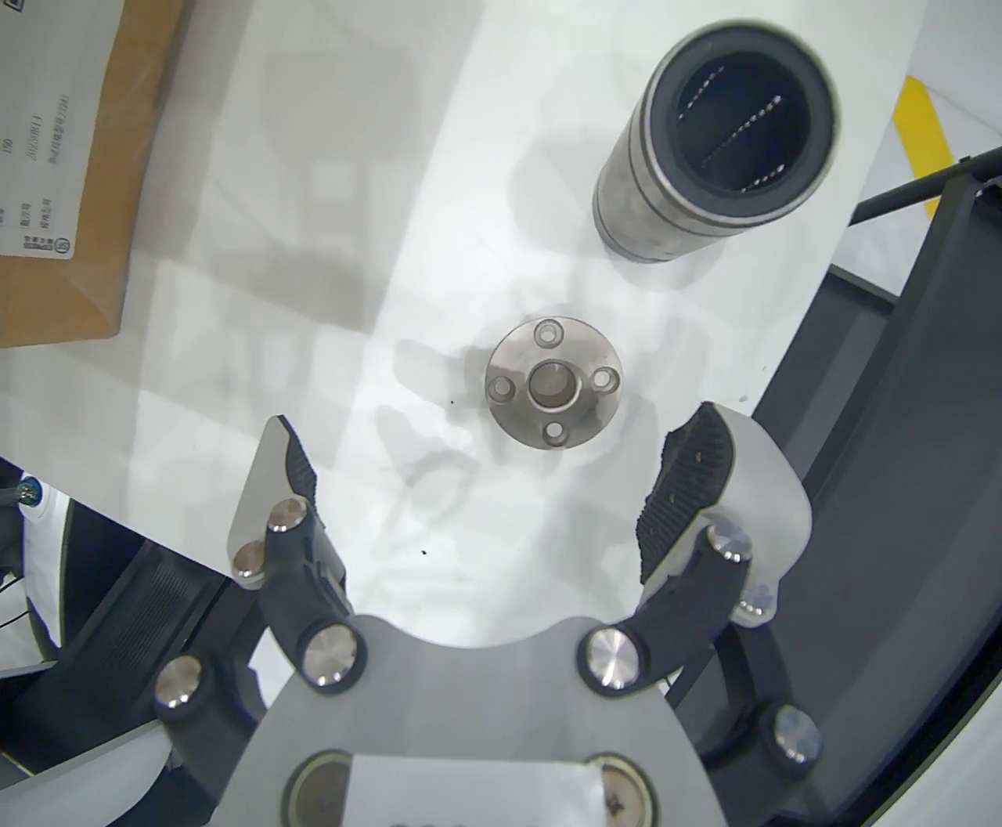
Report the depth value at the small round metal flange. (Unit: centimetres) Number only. 15.6
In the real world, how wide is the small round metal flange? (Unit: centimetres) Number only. 5.6
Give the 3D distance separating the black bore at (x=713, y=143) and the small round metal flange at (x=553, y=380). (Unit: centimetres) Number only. 10.1
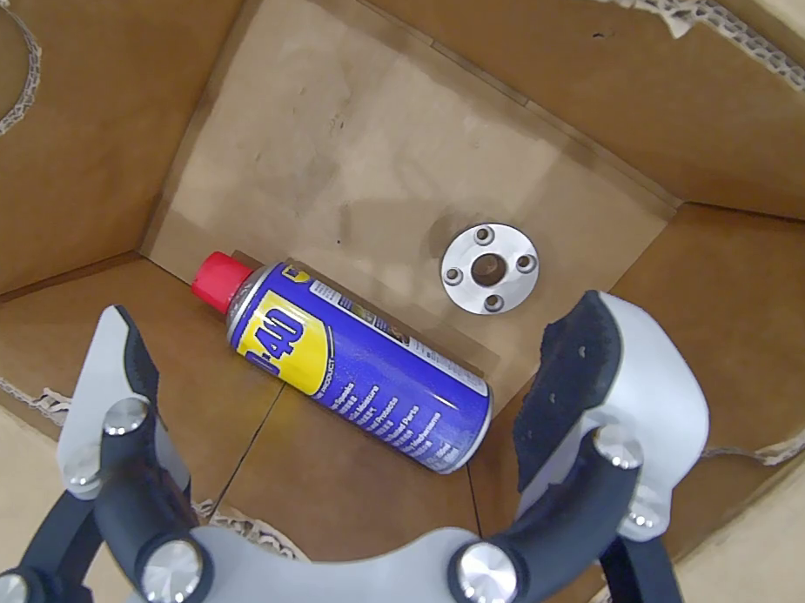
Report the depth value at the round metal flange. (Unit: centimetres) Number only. 24.7
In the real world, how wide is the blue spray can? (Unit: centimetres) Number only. 6.1
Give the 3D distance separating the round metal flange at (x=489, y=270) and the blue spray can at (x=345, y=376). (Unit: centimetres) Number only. 10.6
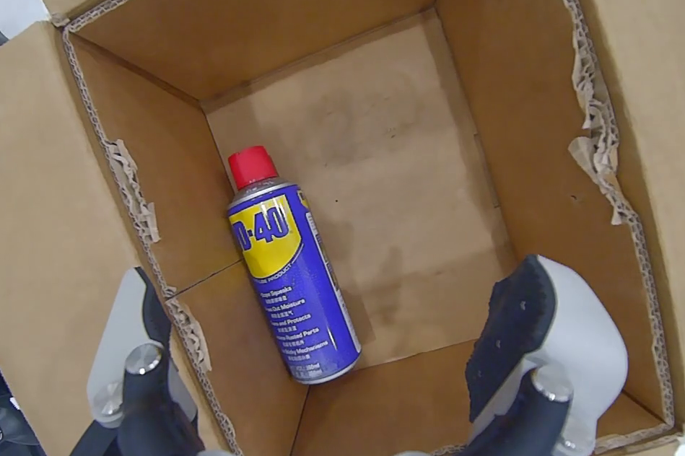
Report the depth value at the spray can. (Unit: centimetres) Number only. 26.1
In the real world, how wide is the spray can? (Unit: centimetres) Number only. 6.1
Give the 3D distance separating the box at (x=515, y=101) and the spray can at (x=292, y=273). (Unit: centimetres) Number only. 18.9
